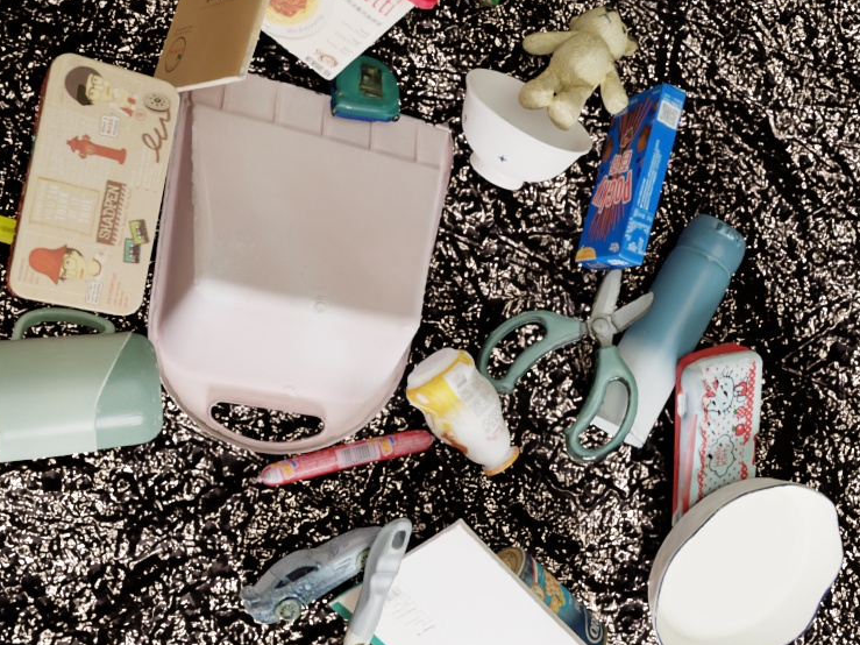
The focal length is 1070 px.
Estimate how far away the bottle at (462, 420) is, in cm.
88.7
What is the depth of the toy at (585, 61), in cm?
90.7
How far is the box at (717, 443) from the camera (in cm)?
96.5
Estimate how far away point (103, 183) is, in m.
0.714
